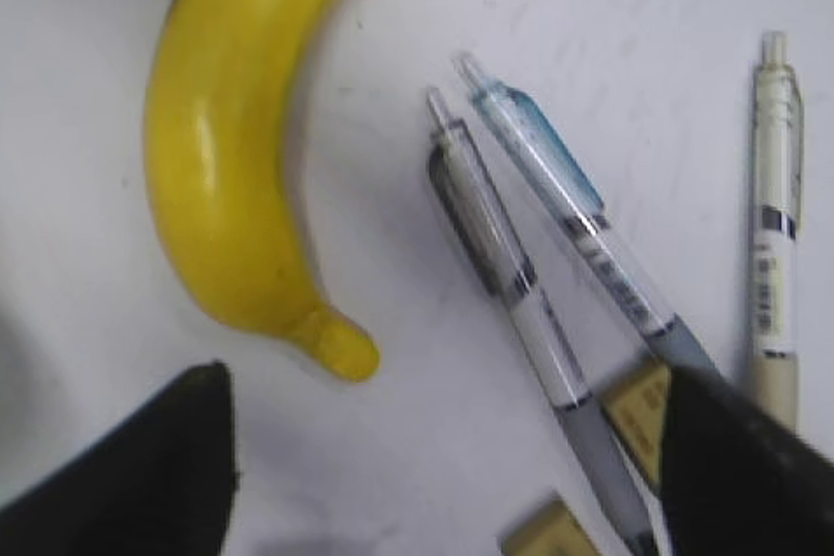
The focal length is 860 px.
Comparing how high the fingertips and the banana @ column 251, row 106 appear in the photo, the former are lower.
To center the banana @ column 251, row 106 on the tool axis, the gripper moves 1.8 in to the left and 0.8 in up.
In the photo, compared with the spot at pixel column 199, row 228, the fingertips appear lower.
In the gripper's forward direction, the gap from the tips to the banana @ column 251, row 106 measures 4.1 in.
